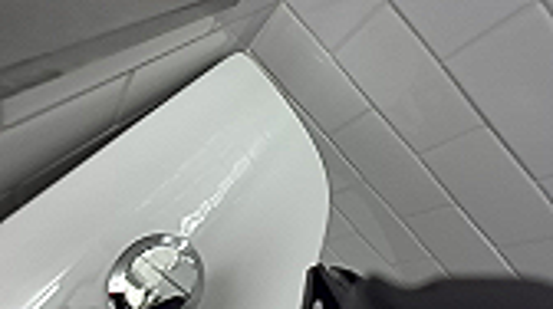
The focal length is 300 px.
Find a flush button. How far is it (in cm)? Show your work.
Pixel: (156, 277)
Endpoints: (113, 271), (202, 271)
Size in the image = 202 − 113 = 89 px
Physical size ≈ 5.8 cm
Distance = focal length × physical size / size in the image = 300 × 5.8 / 89 = 19.6 cm
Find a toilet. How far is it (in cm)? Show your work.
Pixel: (209, 179)
Endpoints: (64, 180), (324, 180)
Size in the image = 324 − 64 = 260 px
Physical size ≈ 23.2 cm
Distance = focal length × physical size / size in the image = 300 × 23.2 / 260 = 26.8 cm
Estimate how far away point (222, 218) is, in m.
0.24
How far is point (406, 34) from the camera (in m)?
0.29
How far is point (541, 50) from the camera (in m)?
0.24
